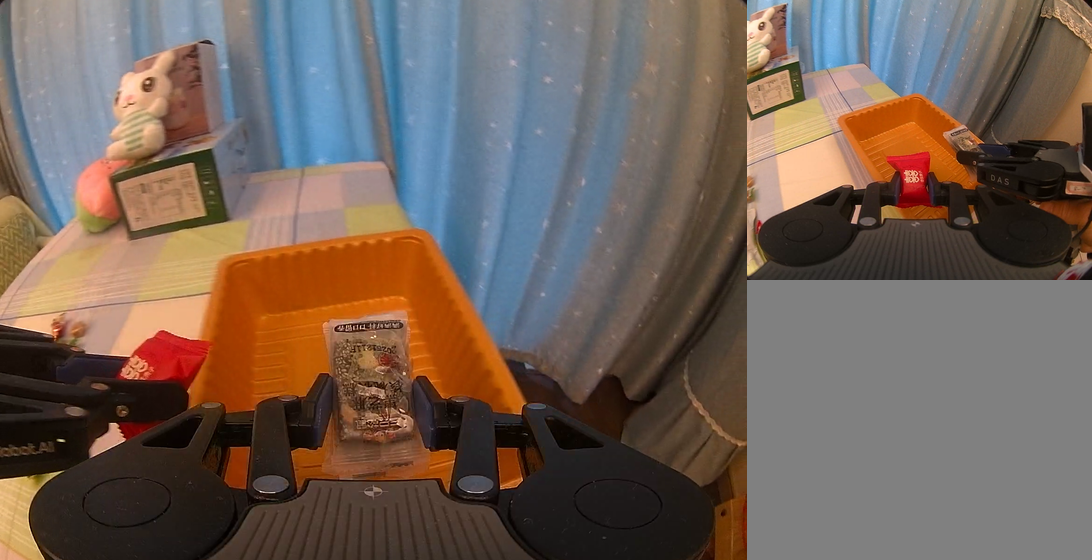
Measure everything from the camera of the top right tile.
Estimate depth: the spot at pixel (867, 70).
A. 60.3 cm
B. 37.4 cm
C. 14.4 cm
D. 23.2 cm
A
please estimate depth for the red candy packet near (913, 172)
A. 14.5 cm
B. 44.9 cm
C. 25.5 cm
A
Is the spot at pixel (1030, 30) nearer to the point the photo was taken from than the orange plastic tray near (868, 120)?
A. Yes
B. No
B
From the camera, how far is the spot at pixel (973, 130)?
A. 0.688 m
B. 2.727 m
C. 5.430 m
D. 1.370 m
D
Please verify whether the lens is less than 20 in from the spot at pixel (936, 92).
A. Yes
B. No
B
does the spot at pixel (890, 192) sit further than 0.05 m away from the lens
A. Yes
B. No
A
